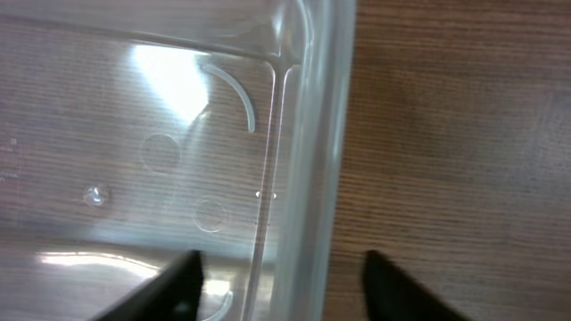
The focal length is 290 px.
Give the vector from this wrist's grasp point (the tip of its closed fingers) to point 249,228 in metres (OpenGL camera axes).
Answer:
(-0.019, -0.002, -0.057)

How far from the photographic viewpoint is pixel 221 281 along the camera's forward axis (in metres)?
0.159

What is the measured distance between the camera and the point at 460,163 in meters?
0.145

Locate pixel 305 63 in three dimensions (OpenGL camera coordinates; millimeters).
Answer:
(9, 46, -136)

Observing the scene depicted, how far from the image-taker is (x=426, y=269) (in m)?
0.157

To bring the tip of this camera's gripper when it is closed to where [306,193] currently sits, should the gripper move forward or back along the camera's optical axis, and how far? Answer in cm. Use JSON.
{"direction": "forward", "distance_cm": 5.4}

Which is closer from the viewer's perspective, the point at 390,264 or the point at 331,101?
the point at 390,264

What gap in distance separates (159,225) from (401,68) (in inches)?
5.74

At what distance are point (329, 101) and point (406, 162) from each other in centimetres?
5.0

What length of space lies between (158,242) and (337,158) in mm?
105

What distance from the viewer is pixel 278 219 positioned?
152 mm

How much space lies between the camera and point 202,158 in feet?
0.477

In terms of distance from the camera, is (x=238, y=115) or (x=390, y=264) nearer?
(x=390, y=264)

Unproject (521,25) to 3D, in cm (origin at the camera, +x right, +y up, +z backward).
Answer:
(10.8, 6.3, -13.2)

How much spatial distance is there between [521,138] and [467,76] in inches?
1.69

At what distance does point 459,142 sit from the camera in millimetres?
143

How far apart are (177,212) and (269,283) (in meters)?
0.063

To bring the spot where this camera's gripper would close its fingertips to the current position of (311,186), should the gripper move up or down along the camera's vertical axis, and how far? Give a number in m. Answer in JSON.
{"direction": "up", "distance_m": 0.021}

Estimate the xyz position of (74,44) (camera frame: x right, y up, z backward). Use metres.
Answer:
(-0.100, 0.055, -0.135)

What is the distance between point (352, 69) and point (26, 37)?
6.08 inches

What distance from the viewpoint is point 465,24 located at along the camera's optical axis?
132 mm

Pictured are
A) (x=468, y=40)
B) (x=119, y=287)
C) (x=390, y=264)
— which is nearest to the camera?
(x=390, y=264)

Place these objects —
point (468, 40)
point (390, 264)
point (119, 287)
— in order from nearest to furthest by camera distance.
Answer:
point (390, 264) < point (468, 40) < point (119, 287)

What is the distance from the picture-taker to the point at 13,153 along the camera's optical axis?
0.479 feet

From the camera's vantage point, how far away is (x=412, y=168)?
146 mm

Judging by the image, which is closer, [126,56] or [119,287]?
[126,56]

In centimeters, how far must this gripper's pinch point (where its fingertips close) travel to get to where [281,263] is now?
6.5
